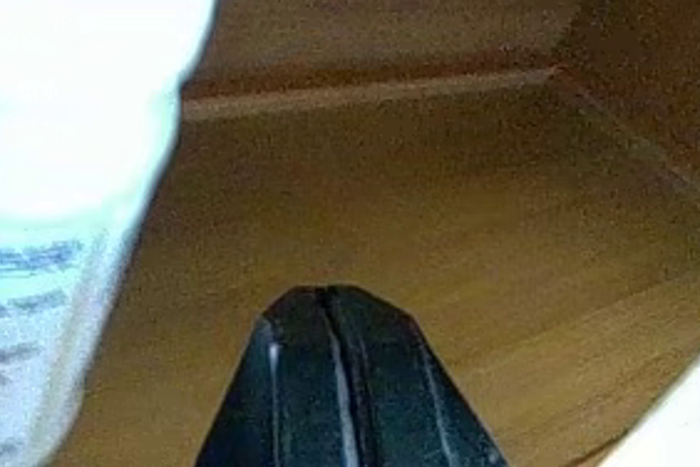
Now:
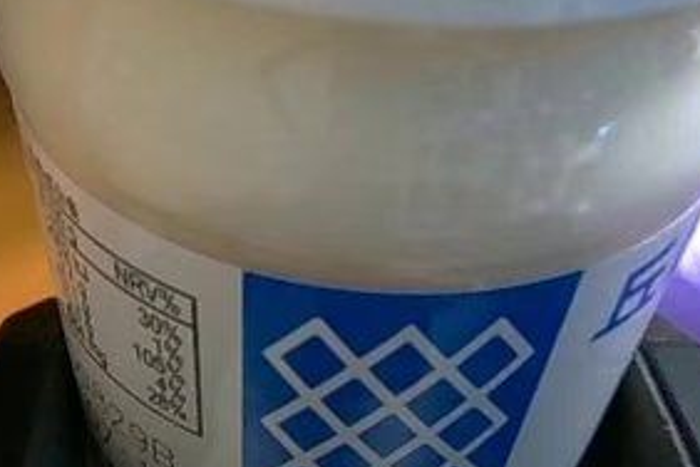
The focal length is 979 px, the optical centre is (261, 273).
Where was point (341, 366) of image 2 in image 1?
moved
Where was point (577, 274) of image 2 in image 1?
moved
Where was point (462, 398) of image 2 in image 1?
moved
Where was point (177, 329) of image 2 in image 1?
moved
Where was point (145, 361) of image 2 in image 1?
moved
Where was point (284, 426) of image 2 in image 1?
moved
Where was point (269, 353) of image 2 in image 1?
moved
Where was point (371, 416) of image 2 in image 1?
moved
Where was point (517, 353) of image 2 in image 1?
moved
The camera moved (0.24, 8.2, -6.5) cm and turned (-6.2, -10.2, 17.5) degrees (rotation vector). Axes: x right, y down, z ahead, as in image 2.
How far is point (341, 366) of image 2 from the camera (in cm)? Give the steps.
Match in image 1: it moved, so can't triangulate
Depth: about 6.4 cm
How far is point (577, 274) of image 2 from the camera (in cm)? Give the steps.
Match in image 1: it moved, so can't triangulate
Depth: about 6.1 cm
